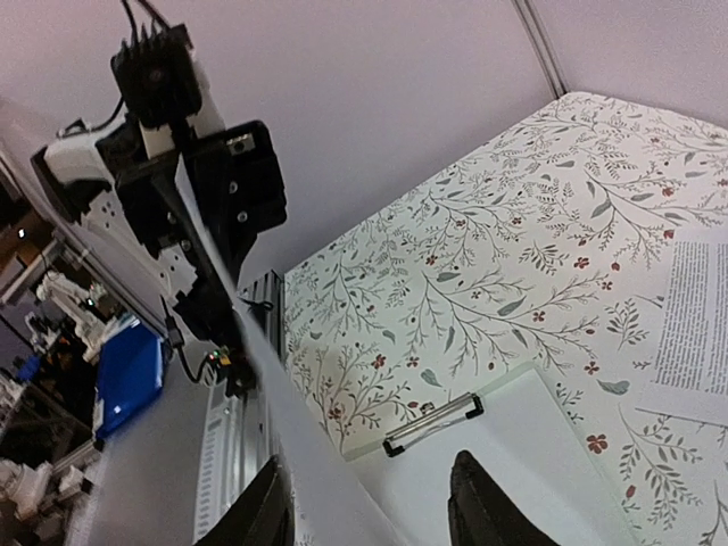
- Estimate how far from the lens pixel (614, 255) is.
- Somewhere near 0.346 m.
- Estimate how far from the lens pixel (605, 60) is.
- Somewhere near 0.525 m.
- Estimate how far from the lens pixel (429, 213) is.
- Somewhere near 0.617 m.
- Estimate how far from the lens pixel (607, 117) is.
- Somewhere near 0.525 m.
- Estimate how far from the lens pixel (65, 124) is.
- Somewhere near 0.526 m.
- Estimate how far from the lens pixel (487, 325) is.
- Somewhere near 0.384 m.
